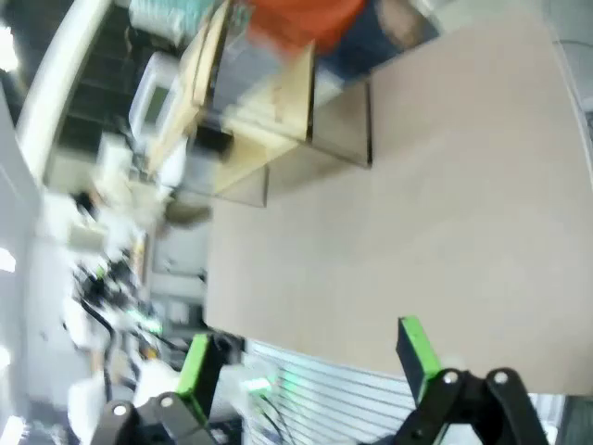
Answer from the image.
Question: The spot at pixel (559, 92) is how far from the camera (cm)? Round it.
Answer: approximately 33 cm

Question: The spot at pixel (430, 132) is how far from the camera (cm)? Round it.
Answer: approximately 52 cm

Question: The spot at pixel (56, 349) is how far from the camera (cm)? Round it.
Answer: approximately 458 cm

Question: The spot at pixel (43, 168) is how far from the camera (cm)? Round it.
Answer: approximately 452 cm

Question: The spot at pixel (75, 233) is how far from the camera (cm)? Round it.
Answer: approximately 509 cm

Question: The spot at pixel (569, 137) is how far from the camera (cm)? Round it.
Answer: approximately 32 cm

